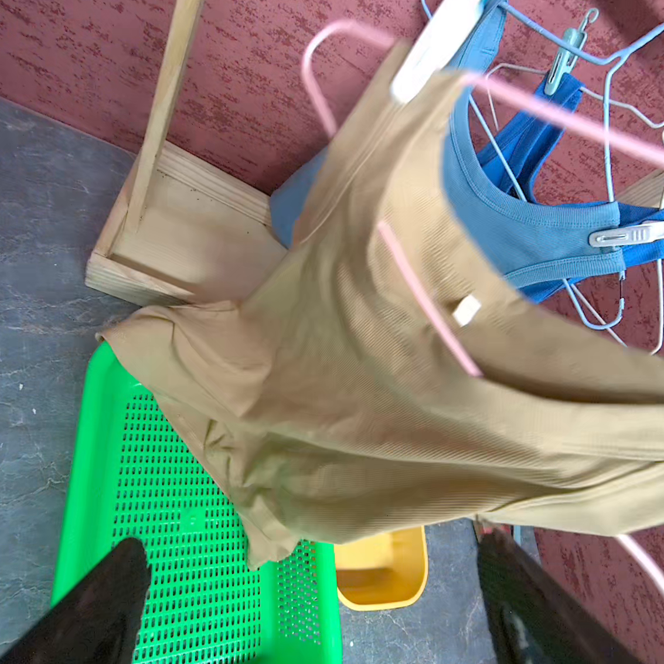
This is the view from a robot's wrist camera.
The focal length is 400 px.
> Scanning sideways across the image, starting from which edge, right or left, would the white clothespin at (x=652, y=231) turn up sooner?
Right
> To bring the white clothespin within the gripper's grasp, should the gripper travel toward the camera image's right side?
Yes
